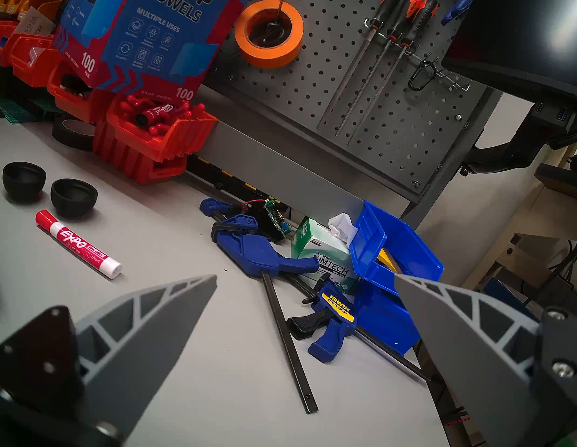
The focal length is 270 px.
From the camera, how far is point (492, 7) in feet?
0.81

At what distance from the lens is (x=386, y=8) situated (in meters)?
0.38

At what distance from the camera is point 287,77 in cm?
46.8

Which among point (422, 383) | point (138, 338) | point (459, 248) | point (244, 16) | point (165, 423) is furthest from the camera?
point (459, 248)

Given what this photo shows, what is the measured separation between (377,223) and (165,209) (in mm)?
341

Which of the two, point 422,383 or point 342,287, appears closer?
point 422,383

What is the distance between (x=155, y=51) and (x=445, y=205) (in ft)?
2.28

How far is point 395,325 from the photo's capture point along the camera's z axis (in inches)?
14.61

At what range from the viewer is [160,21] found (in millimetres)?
289

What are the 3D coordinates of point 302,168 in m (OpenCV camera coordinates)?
(0.025, -0.101, 0.487)

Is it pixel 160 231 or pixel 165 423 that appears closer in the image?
pixel 165 423

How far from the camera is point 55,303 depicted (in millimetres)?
207

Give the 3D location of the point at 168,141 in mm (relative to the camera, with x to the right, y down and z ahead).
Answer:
(-166, -111, 350)

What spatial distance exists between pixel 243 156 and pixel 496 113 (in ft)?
1.93

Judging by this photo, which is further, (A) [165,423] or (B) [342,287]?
(B) [342,287]

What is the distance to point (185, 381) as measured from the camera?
218 millimetres

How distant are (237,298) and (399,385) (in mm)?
250

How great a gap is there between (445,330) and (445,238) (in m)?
0.69

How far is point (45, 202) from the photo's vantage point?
0.30m

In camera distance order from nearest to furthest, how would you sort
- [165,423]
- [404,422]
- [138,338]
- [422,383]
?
[138,338] → [165,423] → [404,422] → [422,383]

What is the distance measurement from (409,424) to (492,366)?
0.31 metres

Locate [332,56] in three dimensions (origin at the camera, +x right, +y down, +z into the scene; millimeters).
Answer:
(78, -306, 446)

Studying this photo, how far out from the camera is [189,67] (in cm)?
38.2
